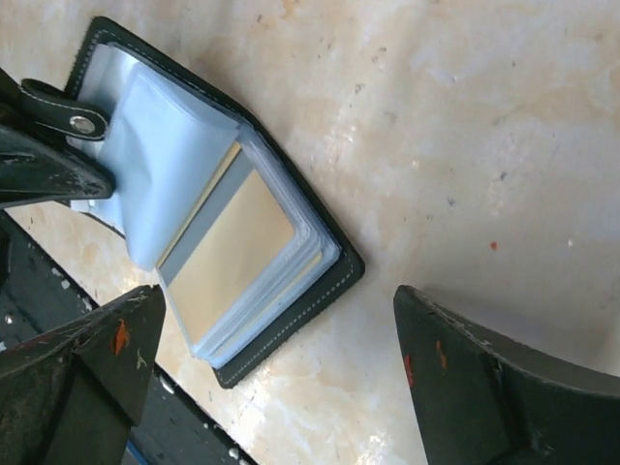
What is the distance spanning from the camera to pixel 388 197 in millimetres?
157

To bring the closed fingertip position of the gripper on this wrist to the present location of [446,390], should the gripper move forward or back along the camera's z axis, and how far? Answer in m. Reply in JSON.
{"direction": "back", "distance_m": 0.046}

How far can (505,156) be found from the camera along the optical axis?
134 mm

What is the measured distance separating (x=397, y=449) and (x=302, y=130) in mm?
133

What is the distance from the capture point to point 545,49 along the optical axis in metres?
0.126

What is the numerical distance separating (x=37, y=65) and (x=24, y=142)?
17.3cm

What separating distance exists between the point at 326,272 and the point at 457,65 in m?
0.086

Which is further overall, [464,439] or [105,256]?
[105,256]

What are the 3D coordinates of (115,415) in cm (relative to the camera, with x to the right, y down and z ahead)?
(-5.0, 4.7, 10.5)

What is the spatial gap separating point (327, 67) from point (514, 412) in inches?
5.36

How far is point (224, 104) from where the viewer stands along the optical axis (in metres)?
0.181

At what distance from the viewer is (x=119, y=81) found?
0.167 meters

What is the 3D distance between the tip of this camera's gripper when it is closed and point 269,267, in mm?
23

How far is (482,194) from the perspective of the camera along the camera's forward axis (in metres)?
0.139

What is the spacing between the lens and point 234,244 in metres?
0.182

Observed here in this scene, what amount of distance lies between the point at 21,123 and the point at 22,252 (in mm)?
215

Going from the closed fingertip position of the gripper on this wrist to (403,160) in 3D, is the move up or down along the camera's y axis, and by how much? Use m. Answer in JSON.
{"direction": "up", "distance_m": 0.047}

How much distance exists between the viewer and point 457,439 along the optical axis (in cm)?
9.6

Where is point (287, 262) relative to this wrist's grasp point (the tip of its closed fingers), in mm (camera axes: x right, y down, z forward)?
(3, -10, 16)

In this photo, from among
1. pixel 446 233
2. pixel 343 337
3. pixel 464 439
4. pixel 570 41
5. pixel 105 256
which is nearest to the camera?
pixel 464 439

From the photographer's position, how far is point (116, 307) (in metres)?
0.113

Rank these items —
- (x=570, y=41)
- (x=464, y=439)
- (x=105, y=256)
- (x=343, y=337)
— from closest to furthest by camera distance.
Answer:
(x=464, y=439) < (x=570, y=41) < (x=343, y=337) < (x=105, y=256)

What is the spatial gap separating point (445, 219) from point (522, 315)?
1.53 inches

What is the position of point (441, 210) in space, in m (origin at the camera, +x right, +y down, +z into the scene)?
(0.045, -0.008, 0.147)

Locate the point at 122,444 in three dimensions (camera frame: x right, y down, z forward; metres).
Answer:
(-0.051, 0.057, 0.110)

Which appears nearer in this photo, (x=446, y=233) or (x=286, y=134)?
(x=446, y=233)
